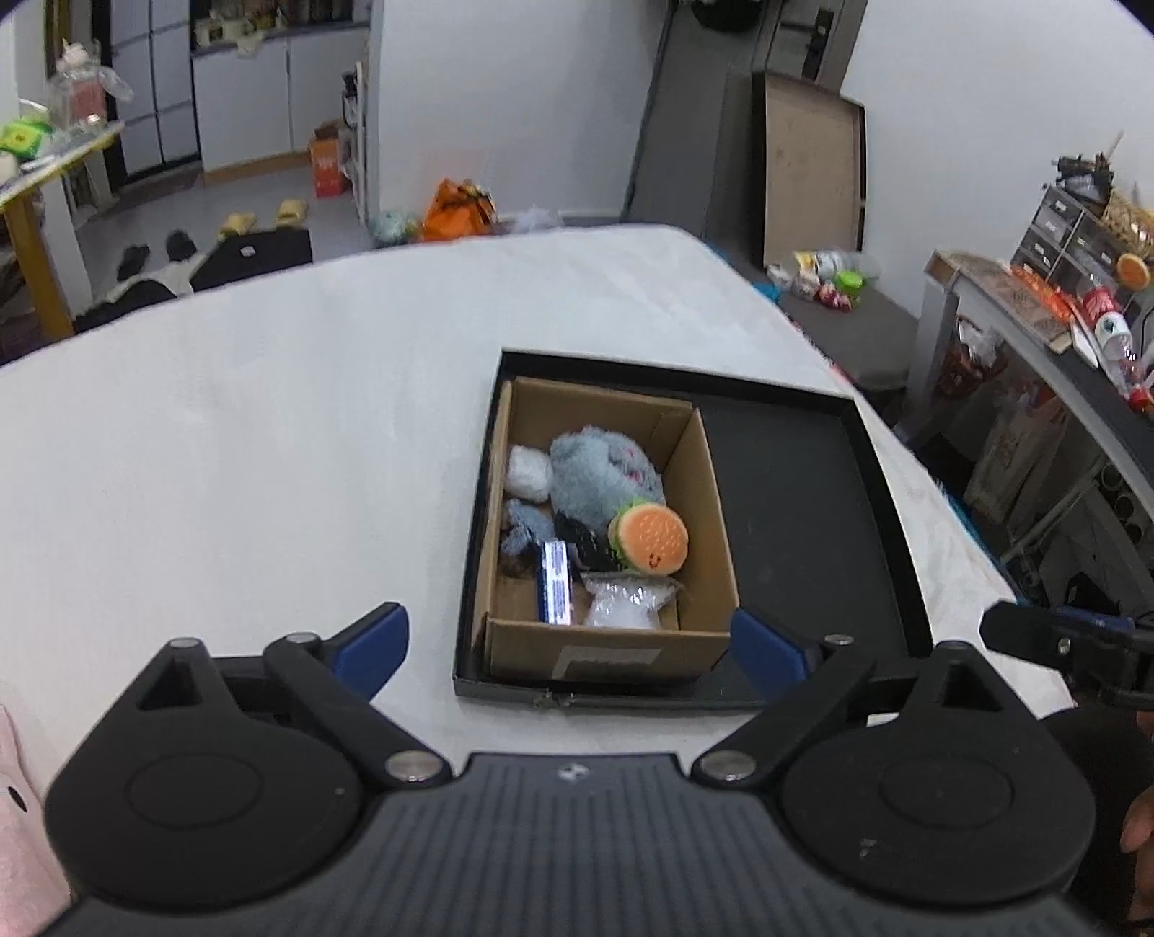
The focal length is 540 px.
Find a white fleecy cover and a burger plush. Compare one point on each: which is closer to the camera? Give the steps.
White fleecy cover: pixel (253, 447), depth ≈ 44.7 cm
Burger plush: pixel (650, 538), depth ≈ 35.0 cm
Compare the depths: 35.0 < 44.7
Closer: burger plush
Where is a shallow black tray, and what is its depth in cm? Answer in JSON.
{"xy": [801, 520], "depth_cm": 47.8}
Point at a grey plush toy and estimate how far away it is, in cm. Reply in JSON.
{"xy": [603, 476], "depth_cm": 37.6}
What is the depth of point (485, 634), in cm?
30.7
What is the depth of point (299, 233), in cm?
117.5
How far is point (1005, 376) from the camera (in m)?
0.696
